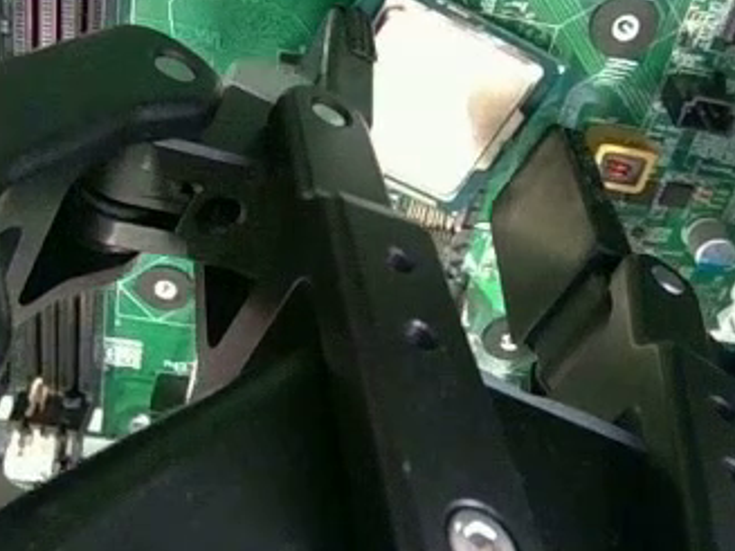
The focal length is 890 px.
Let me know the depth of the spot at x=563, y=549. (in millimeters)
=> 79
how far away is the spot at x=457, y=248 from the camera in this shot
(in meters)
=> 0.18
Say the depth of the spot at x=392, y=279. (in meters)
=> 0.09
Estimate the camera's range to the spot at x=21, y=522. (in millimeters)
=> 61
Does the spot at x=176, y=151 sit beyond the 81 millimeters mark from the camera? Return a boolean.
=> True
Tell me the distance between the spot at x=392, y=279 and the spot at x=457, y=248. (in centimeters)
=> 9
